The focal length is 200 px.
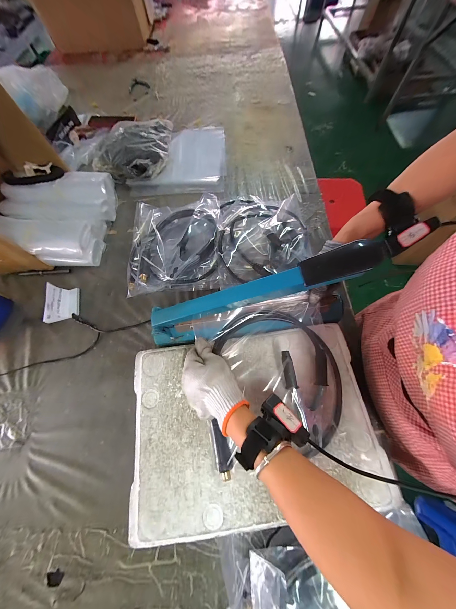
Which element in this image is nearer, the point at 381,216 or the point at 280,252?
the point at 381,216

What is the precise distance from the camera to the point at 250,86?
0.84m

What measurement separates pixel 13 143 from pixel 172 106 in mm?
573

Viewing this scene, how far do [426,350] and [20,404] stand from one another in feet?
2.27

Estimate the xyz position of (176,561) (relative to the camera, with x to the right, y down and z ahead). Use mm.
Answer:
(-84, 420, 323)

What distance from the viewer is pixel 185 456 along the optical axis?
12.69 inches

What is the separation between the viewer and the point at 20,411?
0.41 m

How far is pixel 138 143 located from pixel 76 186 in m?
0.24

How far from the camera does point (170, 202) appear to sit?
0.62 meters

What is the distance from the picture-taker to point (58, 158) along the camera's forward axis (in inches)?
22.79

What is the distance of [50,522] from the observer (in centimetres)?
34.1

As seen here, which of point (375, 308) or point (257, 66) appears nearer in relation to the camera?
point (375, 308)

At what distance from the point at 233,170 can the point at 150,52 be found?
0.93 meters

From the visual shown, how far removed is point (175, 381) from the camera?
365 millimetres

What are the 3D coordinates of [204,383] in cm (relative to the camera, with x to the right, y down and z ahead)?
(-3.4, 11.5, 28.5)

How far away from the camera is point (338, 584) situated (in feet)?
0.52

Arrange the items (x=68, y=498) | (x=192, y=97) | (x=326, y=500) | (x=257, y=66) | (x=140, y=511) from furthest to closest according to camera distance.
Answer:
(x=257, y=66)
(x=192, y=97)
(x=68, y=498)
(x=140, y=511)
(x=326, y=500)

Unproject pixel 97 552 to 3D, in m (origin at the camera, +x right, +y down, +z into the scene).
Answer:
(-0.216, 0.410, 0.327)

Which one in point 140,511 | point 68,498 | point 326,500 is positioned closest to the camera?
point 326,500

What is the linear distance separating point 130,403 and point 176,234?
42.1 centimetres

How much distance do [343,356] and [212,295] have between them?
0.892 ft

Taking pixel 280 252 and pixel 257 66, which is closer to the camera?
pixel 280 252

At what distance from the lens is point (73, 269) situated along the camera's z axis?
20.71 inches
